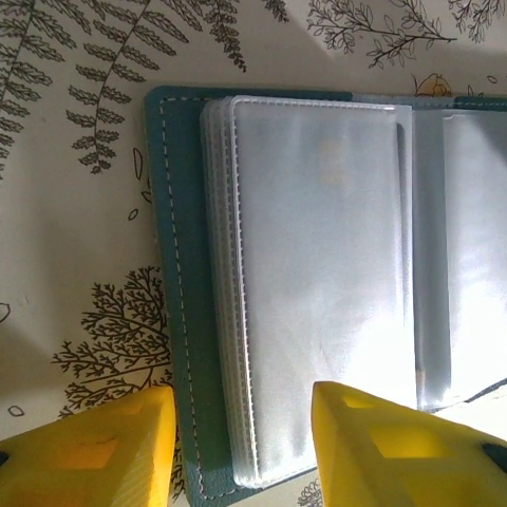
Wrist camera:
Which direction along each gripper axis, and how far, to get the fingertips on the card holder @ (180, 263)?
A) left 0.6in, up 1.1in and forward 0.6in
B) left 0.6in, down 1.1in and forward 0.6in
A)
